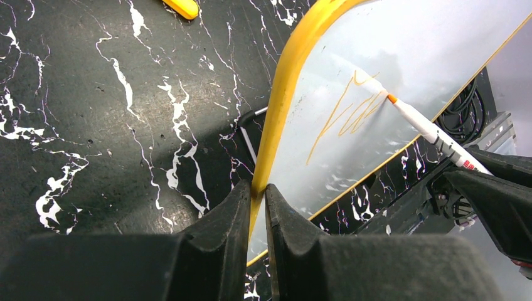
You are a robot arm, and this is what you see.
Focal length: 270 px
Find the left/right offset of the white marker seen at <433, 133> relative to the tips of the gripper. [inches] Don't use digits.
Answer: Right by four inches
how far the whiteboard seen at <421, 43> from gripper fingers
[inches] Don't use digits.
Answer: Four inches
